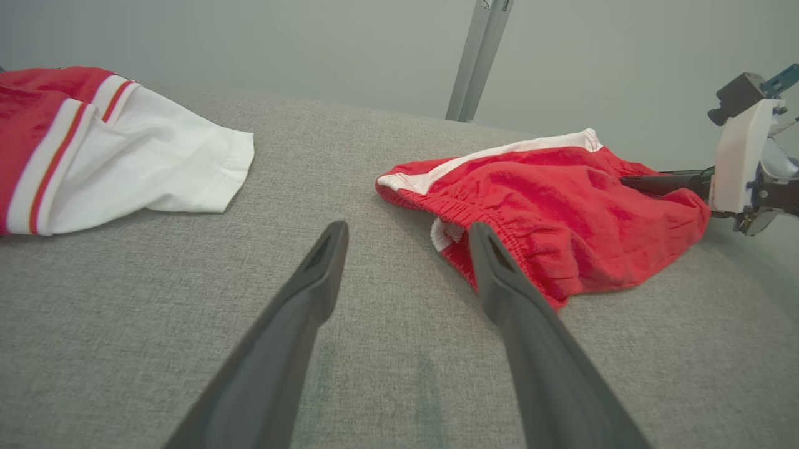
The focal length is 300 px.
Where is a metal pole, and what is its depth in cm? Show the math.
Position in the image: (477, 57)
Endpoints: (462, 54), (493, 63)
Apparent size = √((493 − 462)² + (63 − 54)²) = 32 px
Actual size ≈ 6.4 cm
Depth = focal length × actual size / apparent size = 300 × 6.4 / 32 = 60.0 cm
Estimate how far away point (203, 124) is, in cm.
22.8
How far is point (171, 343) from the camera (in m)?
0.127
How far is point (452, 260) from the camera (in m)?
0.178
